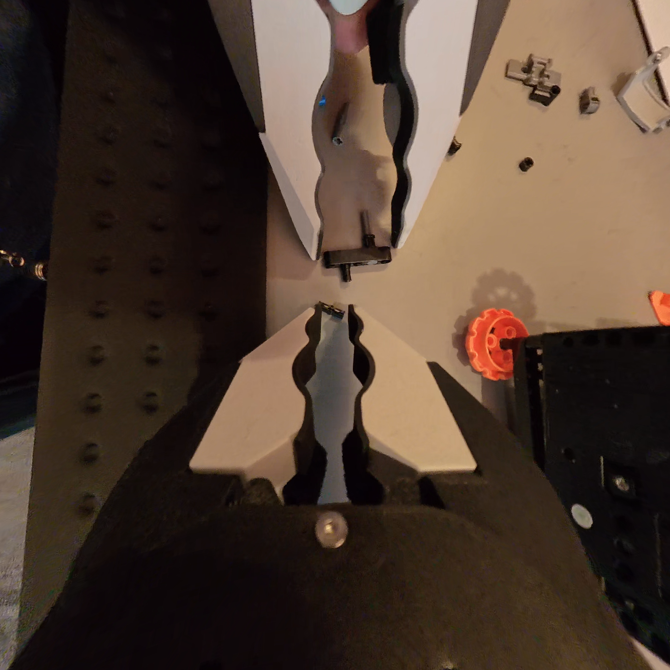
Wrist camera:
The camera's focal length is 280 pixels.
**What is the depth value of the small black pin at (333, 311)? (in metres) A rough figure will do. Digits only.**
0.16

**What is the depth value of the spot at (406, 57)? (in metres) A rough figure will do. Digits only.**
0.10

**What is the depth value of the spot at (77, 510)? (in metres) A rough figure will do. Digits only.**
0.12

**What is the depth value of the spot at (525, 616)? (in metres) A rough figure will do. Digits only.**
0.04

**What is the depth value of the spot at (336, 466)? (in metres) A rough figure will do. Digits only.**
0.15

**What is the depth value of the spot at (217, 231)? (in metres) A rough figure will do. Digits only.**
0.14

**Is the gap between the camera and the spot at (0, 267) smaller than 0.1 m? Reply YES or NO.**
NO

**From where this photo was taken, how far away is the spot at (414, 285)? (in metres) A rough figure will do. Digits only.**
0.17

